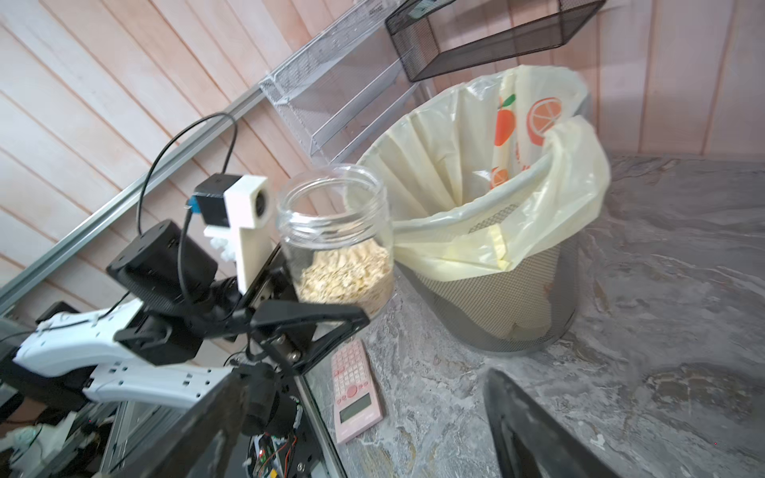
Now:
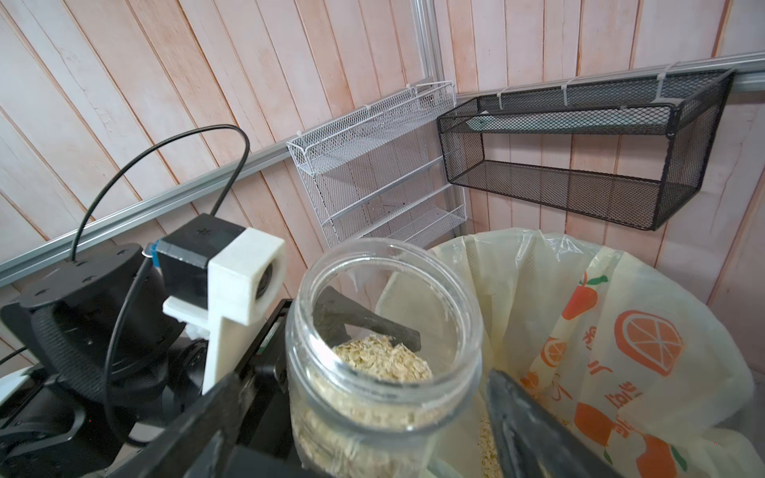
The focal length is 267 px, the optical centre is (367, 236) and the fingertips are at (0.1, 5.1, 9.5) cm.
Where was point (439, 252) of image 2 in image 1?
[392, 134]
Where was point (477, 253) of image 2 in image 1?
[422, 124]
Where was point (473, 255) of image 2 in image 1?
[419, 126]
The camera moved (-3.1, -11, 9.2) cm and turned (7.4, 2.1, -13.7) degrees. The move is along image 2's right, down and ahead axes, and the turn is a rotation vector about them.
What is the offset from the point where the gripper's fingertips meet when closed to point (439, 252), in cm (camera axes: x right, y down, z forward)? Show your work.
Match in image 1: (392, 134)
Lens distortion: small, but non-square pixels can throw off triangulation
Depth ≈ 33.9 cm
Right of the camera = (x - centre x) × depth / focal length = (439 - 367) × 33.9 / 267 = 9.1 cm
Down from the camera = (y - centre y) × depth / focal length = (252 - 236) × 33.9 / 267 = 2.0 cm
From the fingertips = (right, down, depth) - fingertips = (9.1, 2.0, 33.9) - (0.1, 5.1, 9.5) = (9.0, -3.1, 24.4) cm
Would closing now pinch that exact spot? no
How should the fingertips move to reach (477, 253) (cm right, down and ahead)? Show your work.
Match in image 1: (422, 124)
Lens distortion: small, but non-square pixels can throw off triangulation
Depth ≈ 32.5 cm
Right of the camera = (x - centre x) × depth / focal length = (477 - 367) × 32.5 / 267 = 13.4 cm
Down from the camera = (y - centre y) × depth / focal length = (253 - 236) × 32.5 / 267 = 2.1 cm
From the fingertips = (right, down, depth) - fingertips = (13.4, 2.1, 32.5) - (0.1, 5.1, 9.5) = (13.3, -3.0, 23.0) cm
Would closing now pinch that exact spot? no
